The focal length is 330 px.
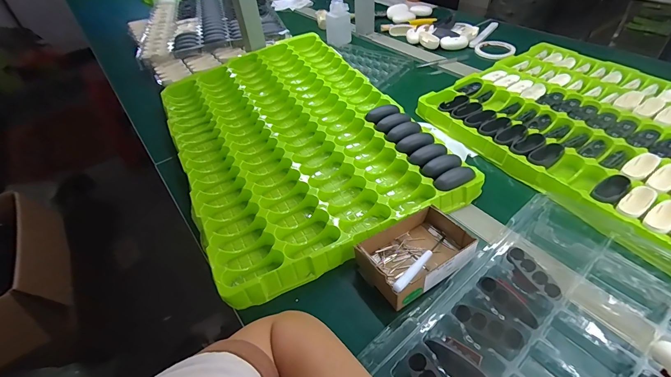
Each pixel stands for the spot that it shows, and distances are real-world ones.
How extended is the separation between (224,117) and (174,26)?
0.60 meters

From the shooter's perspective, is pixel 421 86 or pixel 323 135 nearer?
pixel 323 135

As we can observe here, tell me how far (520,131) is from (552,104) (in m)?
0.13

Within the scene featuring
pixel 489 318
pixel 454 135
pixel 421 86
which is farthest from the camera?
pixel 421 86

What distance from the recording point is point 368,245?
0.42m

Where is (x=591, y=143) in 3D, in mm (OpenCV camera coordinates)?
(414, -73, 532)

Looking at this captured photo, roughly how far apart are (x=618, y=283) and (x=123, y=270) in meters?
1.74

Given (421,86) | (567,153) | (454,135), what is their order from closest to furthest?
(567,153) < (454,135) < (421,86)

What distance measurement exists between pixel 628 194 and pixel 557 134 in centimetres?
15.7

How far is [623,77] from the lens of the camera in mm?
651

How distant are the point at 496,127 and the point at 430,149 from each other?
14.5 cm

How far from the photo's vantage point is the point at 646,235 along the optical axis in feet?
1.28

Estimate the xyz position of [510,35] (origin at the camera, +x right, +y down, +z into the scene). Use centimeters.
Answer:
(88.5, -77.1, 166.1)

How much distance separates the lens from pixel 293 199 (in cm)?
49.0

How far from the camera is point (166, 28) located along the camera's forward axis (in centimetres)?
100.1

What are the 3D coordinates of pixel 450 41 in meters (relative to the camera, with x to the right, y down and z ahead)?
(0.291, -0.372, 0.835)

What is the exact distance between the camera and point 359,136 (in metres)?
0.57

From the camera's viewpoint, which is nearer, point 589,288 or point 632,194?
point 589,288

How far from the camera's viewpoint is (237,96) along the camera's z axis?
67.6 centimetres

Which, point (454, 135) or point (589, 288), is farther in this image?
point (454, 135)

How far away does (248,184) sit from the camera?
0.48 meters

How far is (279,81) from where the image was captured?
0.67 m

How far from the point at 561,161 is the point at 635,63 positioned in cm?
180.3
